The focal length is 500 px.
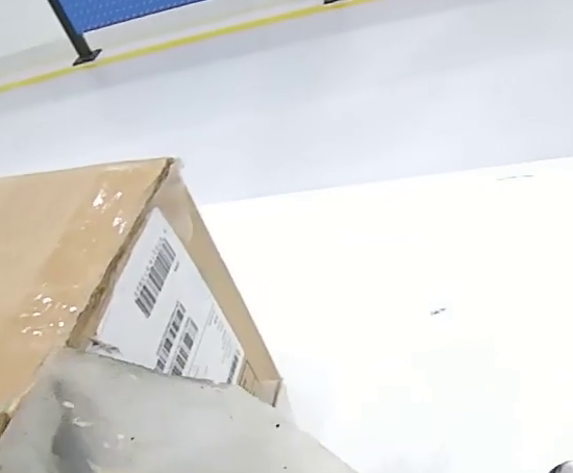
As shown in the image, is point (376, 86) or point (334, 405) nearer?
point (334, 405)

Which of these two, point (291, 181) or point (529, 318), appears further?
point (291, 181)

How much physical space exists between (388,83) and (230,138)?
62.2 centimetres

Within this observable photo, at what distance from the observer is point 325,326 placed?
13.30 inches

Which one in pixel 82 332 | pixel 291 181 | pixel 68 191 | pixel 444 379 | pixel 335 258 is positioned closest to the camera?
pixel 82 332

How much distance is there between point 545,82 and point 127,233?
1842 millimetres

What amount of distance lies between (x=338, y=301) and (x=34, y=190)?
7.67 inches

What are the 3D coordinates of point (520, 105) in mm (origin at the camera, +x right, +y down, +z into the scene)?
(737, -425, 1651)

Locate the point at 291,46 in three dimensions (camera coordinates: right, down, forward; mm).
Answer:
(3, -840, 2490)

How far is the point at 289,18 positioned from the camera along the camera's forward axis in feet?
9.028

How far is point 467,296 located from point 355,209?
0.132 meters

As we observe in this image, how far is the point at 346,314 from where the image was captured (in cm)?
34.1

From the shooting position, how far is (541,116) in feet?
5.174

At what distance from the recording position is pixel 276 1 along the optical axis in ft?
9.250

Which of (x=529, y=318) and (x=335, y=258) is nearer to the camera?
(x=529, y=318)

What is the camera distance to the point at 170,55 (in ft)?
9.168

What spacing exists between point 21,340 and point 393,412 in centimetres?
19.2

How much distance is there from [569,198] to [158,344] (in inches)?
12.44

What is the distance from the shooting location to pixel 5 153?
249.4 cm

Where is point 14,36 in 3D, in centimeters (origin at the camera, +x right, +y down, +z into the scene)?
(-148.8, -105.6, 313.6)

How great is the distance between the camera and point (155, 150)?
2.107m

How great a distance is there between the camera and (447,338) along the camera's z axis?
0.302m

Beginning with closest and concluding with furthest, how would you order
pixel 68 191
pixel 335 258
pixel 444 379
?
pixel 68 191
pixel 444 379
pixel 335 258
